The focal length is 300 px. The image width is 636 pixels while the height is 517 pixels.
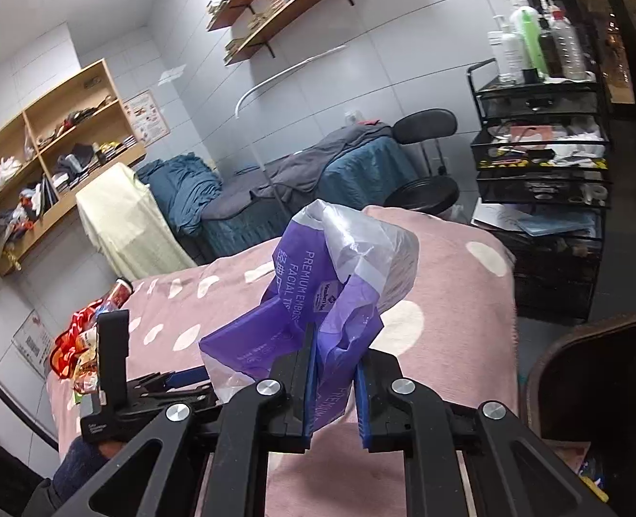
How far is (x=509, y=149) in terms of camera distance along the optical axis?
0.534 metres

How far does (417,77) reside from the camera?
3.573 feet

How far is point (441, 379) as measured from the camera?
20.8cm

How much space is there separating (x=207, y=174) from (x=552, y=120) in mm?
2350

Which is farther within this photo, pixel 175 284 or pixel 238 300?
pixel 175 284

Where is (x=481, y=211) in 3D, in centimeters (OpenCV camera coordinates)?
(41.5, -12.1, 66.5)

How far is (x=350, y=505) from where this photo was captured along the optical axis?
0.480 feet

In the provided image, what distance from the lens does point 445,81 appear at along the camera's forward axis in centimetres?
101.6

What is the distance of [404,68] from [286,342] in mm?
1380

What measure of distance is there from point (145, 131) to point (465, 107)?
2.915m

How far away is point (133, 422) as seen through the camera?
17.4 cm

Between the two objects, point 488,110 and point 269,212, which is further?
point 269,212

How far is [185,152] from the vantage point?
9.182 feet

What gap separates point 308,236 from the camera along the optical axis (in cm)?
11.7

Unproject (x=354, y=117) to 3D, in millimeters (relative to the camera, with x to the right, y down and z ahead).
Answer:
(192, -763, 1465)

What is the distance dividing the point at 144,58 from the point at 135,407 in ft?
11.878

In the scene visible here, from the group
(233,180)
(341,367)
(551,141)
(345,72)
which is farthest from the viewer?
(233,180)

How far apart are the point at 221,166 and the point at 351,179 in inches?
90.57

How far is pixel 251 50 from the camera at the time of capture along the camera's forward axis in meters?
1.519

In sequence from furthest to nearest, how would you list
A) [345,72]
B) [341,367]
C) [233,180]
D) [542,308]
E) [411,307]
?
[233,180] > [345,72] > [542,308] > [411,307] > [341,367]

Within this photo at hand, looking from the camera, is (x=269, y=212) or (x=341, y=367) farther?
(x=269, y=212)

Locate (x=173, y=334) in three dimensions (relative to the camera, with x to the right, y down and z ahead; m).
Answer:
(-0.298, 0.156, 0.545)

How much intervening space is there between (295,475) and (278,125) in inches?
82.30
